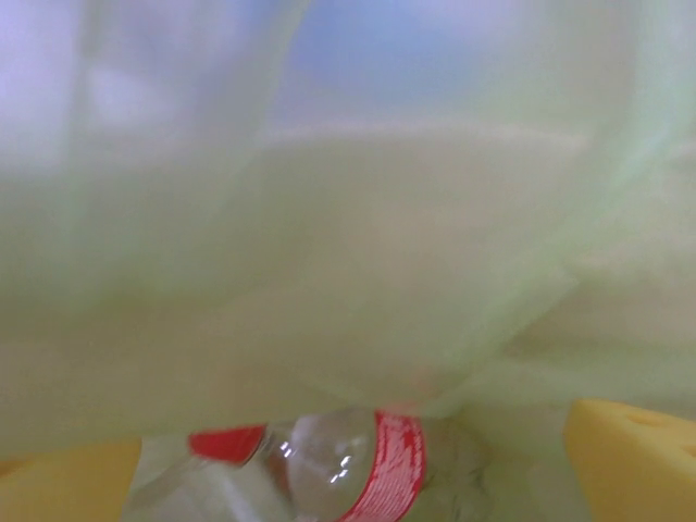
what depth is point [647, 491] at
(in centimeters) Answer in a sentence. I'd estimate 6.9 cm.
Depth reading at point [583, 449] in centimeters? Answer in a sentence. It's about 8.7 cm away.
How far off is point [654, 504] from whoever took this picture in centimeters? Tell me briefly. Roughly 6.8 cm from the viewpoint.
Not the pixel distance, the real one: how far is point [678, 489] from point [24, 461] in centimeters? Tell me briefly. Roughly 10.3 cm.
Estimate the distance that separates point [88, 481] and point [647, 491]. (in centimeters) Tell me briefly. Best guess: 9.7 cm.
